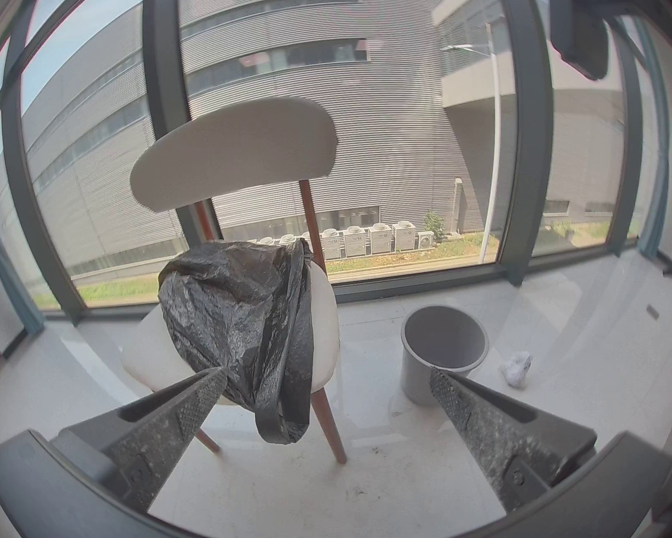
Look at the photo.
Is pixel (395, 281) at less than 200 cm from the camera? Yes
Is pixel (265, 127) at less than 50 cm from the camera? Yes
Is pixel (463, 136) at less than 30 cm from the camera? No
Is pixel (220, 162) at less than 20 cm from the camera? No
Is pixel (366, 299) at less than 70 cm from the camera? No
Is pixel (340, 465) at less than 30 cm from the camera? No
